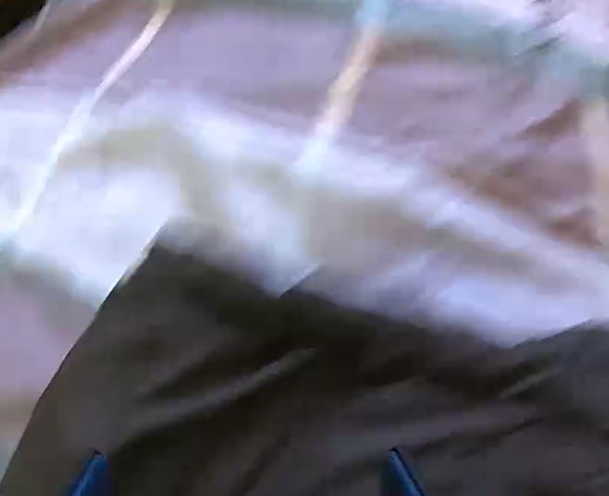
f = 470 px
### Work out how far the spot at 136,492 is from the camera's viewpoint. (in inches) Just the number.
6.8

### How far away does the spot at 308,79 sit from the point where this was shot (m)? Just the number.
0.295

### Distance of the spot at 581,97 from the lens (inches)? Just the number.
11.5

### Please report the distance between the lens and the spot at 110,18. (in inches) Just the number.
13.8

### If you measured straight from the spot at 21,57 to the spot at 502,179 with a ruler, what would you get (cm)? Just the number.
39.2

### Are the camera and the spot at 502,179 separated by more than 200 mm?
Yes

